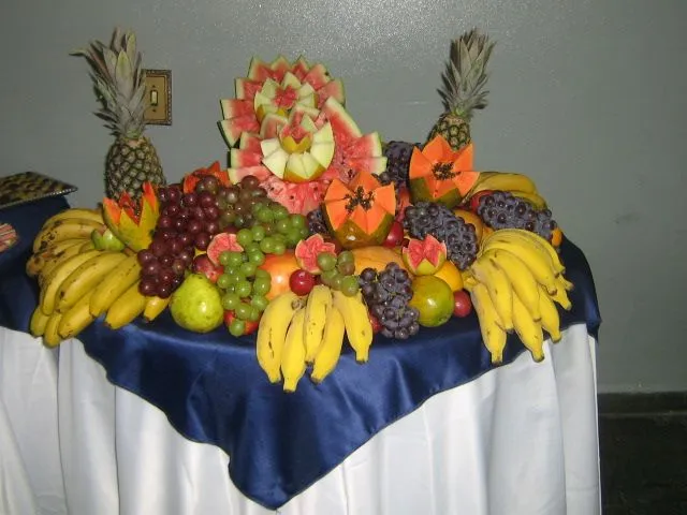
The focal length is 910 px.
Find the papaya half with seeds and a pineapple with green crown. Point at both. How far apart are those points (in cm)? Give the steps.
Papaya half with seeds: pixel (360, 210), depth ≈ 156.8 cm
Pineapple with green crown: pixel (123, 114), depth ≈ 184.8 cm
Gap across the image ≈ 52.1 cm
Depth gap = 184.8 - 156.8 = 28.0 cm
Straight-line distance = √(gap across the image² + depth gap²) = √(52.1² + 28.0²) = 59.1 cm
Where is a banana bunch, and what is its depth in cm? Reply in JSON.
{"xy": [83, 280], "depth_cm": 155.9}
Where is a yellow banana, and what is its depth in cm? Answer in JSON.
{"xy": [275, 333], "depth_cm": 144.9}
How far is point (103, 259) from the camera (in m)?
1.596
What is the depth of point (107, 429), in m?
1.656
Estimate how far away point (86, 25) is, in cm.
231.1
